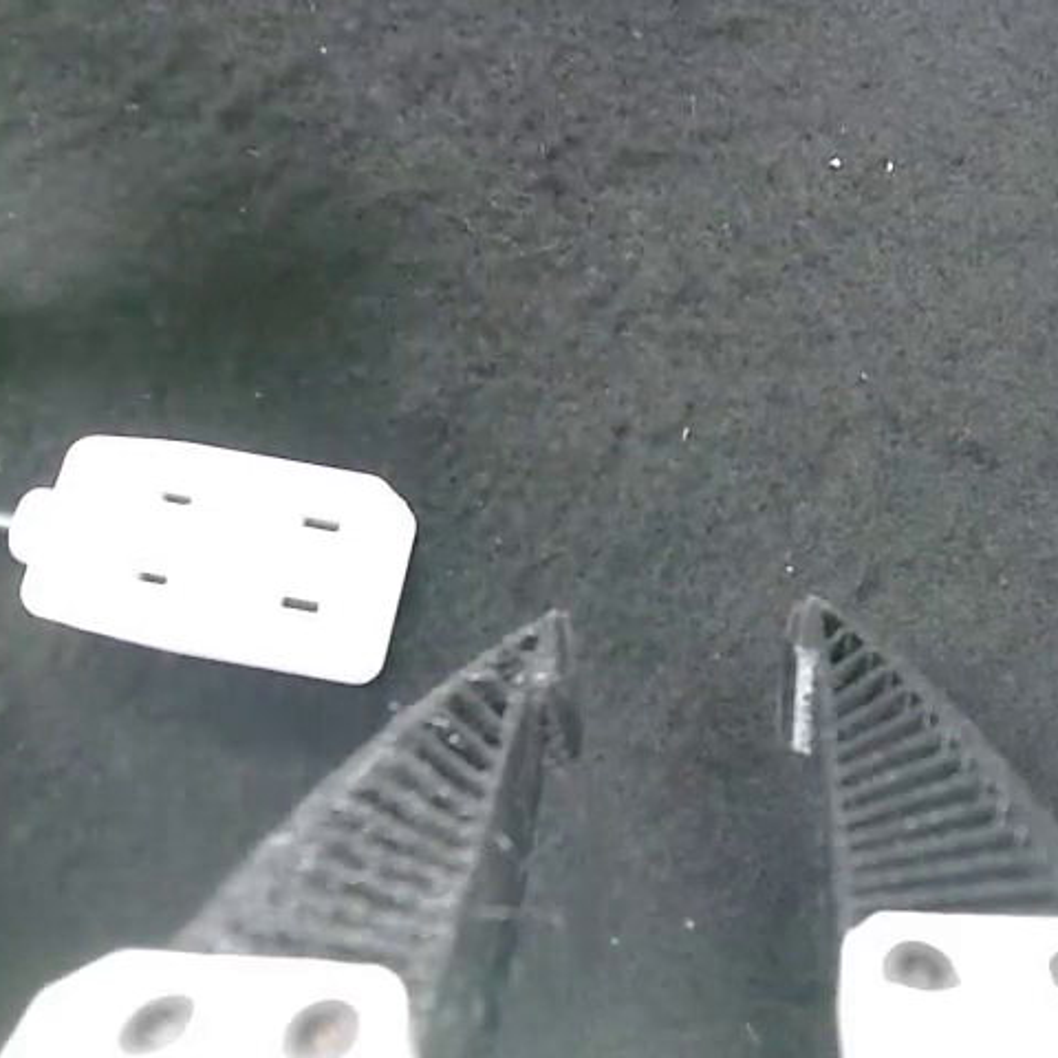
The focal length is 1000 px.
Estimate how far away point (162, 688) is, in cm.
15.6
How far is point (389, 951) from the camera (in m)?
0.081
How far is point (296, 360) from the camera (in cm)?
16.9
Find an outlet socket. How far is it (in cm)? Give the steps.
Position in the image: (219, 558)
Edges: (172, 650), (208, 447)
Size in the image = √((208 - 172)² + (650 - 447)²) = 206 px
Physical size ≈ 3.0 cm
Distance from the camera = focal length · physical size / size in the image = 1000 · 3.0 / 206 = 14.6 cm
